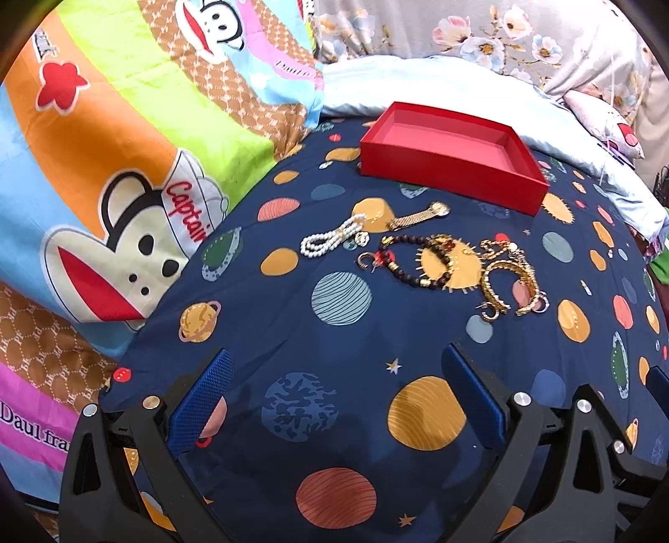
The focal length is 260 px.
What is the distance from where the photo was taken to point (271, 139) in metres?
0.352

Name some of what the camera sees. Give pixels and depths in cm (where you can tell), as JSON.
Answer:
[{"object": "navy planet-print bedspread", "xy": [292, 317], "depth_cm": 19.7}, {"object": "white pearl bracelet", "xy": [330, 240]}, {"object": "cartoon-monkey quilt", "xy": [125, 146]}, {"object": "pale blue pillow", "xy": [480, 96], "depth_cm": 53.2}, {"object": "dark bead bracelet", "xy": [418, 267]}, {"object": "shallow red box", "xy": [453, 152]}]

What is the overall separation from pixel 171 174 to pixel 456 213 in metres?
0.309

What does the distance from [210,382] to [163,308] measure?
0.539 ft

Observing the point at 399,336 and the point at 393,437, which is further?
the point at 399,336

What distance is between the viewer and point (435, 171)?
0.271 meters

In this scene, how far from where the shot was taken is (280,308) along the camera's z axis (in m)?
0.203

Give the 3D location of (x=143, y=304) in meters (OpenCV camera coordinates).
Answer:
(-0.191, 0.033, 0.203)

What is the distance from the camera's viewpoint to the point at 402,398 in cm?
15.3

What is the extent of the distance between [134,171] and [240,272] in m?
0.152

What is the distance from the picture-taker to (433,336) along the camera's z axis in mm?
180

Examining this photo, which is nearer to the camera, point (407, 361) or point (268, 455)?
point (268, 455)

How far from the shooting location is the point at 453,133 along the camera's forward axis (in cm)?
40.6

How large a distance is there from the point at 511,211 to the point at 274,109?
0.434 meters

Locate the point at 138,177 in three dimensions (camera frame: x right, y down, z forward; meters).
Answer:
(-0.192, -0.092, 0.185)

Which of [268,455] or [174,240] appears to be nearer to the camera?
[268,455]

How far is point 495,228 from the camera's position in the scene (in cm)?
24.4

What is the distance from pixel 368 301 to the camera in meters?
0.202
